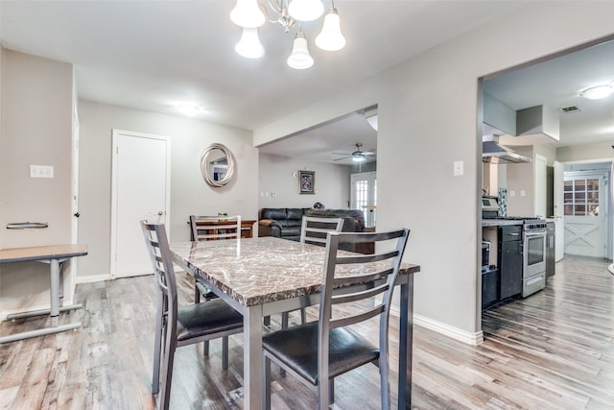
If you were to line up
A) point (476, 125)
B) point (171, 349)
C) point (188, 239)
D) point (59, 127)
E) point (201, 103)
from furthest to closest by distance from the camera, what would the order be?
point (188, 239) → point (201, 103) → point (59, 127) → point (476, 125) → point (171, 349)

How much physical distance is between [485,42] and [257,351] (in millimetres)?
2515

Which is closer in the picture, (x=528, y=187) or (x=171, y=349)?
(x=171, y=349)

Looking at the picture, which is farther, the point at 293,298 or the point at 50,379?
the point at 50,379

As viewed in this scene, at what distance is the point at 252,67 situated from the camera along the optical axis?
9.48 ft

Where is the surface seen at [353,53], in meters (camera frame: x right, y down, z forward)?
(0.40, -1.31, 2.57)

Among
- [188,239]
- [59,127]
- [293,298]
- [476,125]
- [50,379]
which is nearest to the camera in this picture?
[293,298]

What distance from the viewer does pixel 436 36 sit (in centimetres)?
230

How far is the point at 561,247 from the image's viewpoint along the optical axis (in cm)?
577

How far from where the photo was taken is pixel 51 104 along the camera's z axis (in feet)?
9.11

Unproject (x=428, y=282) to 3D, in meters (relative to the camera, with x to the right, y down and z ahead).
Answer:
(1.03, 0.66, 2.50)

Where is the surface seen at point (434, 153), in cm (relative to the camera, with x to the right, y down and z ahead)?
(106, -43, 248)

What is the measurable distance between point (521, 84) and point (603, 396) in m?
2.83

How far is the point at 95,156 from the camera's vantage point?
12.7ft

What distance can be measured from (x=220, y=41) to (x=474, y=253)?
259cm

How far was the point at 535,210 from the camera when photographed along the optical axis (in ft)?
16.4

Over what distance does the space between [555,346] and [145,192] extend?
187 inches

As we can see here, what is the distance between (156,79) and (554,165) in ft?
22.2

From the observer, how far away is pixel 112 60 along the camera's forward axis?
2764mm

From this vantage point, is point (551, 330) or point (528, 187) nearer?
point (551, 330)

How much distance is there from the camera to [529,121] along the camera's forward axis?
12.8 feet

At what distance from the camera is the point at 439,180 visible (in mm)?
2441

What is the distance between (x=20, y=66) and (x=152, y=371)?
292 cm
